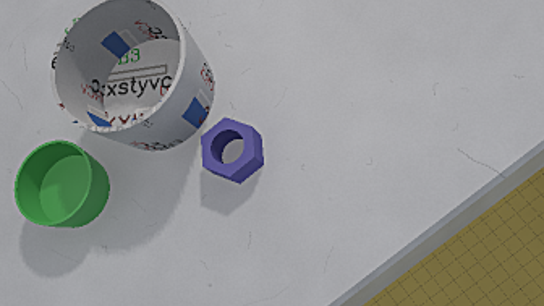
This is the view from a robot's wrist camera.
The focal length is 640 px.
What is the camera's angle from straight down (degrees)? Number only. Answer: 26
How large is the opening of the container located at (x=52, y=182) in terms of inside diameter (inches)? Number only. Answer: 1
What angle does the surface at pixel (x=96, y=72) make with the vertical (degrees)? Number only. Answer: 7
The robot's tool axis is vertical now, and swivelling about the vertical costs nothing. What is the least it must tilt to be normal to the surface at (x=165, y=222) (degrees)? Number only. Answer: 0
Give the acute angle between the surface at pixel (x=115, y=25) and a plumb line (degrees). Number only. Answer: 6
